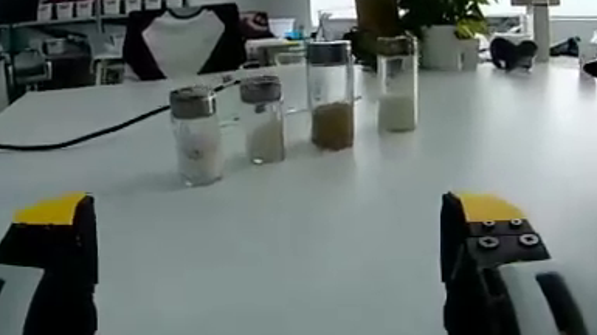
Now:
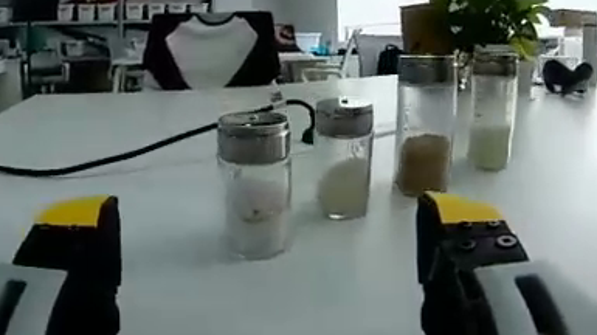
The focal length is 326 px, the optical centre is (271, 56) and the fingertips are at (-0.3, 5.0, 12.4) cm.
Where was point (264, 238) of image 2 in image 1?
[204, 169]
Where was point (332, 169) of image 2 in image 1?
[257, 128]
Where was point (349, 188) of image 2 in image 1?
[269, 142]
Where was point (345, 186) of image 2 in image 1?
[266, 139]
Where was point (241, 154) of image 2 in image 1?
[186, 112]
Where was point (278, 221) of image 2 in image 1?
[214, 158]
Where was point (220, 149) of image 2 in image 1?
[172, 110]
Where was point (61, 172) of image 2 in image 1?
[63, 146]
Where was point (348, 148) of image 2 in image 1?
[267, 112]
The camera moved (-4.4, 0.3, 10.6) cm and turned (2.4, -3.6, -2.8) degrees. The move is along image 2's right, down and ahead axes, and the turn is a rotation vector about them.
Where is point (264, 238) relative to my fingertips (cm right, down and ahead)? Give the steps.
In image 1: (204, 169)
Lens distortion: too large to triangulate
Estimated depth: about 17.5 cm
Right of the camera: about -0.4 cm
Down from the camera: about 11.0 cm
Offset = (right, down, depth) - fingertips = (-0.4, 11.0, 17.5) - (-0.3, 5.0, 12.4) = (-0.1, 6.0, 5.1) cm
Is that point where the fingertips would close? no
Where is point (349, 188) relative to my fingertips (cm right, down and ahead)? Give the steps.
In image 1: (269, 142)
Lens distortion: too large to triangulate
Estimated depth: about 22.1 cm
Right of the camera: about 5.8 cm
Down from the camera: about 9.7 cm
Offset = (right, down, depth) - fingertips = (5.8, 9.7, 22.1) - (-0.3, 5.0, 12.4) = (6.1, 4.7, 9.7) cm
Is that point where the fingertips would close? no
